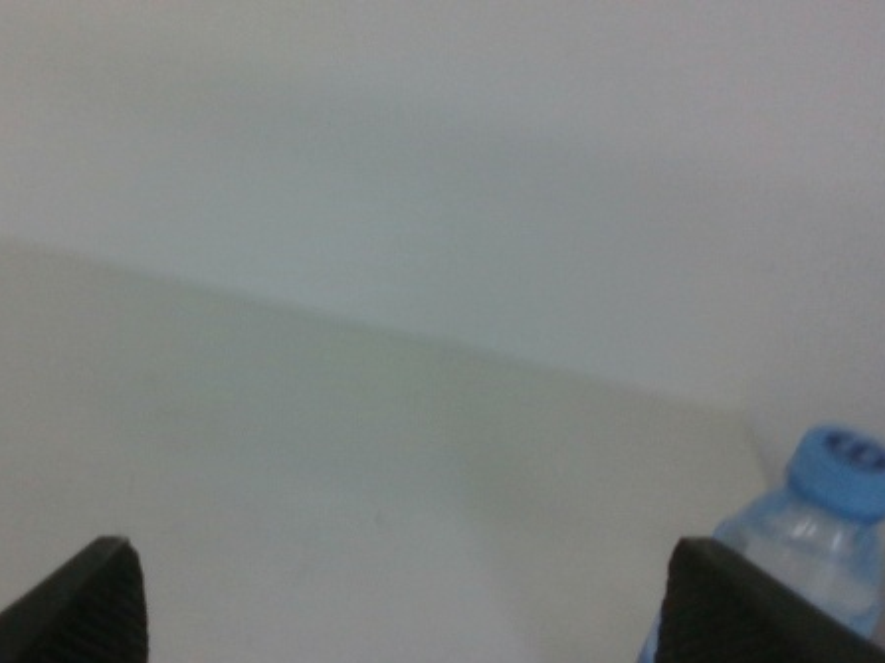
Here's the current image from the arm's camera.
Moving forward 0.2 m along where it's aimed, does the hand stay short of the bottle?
nope
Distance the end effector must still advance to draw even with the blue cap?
0.120 m
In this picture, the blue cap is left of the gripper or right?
right
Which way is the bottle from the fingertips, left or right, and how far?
0.122 m right
